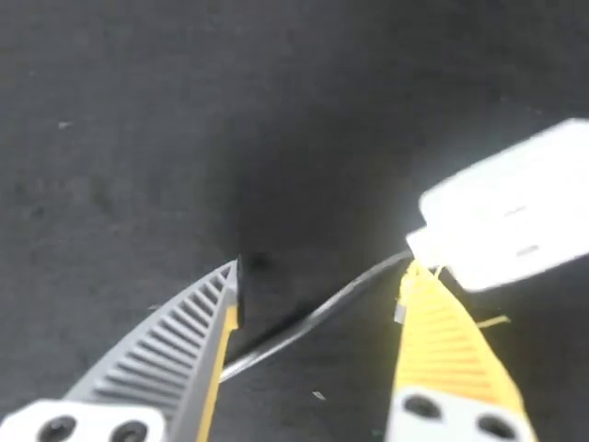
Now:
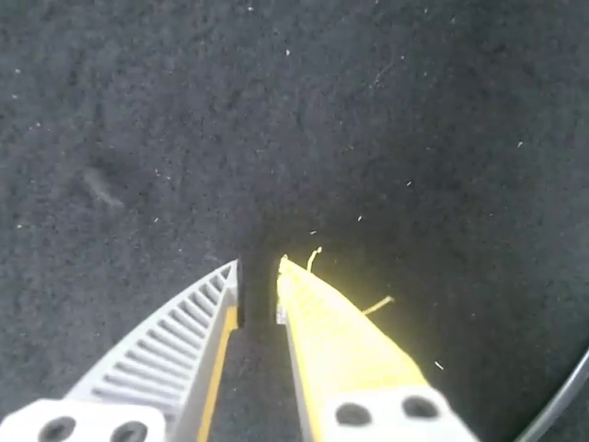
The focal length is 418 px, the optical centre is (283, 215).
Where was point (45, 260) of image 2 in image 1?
out of view
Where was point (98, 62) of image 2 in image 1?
out of view
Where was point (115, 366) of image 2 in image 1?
on the gripper
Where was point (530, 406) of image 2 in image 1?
hidden
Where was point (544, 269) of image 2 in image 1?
hidden
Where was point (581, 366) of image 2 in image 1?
hidden
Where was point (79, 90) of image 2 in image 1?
out of view
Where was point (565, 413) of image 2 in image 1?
hidden
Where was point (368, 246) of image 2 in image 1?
hidden
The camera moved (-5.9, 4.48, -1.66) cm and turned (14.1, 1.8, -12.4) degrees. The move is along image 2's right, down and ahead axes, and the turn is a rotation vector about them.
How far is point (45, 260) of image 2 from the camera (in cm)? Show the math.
In image 1: out of view, so can't triangulate
Depth: about 13.3 cm
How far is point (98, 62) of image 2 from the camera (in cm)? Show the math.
In image 1: out of view, so can't triangulate
Depth: about 13.3 cm
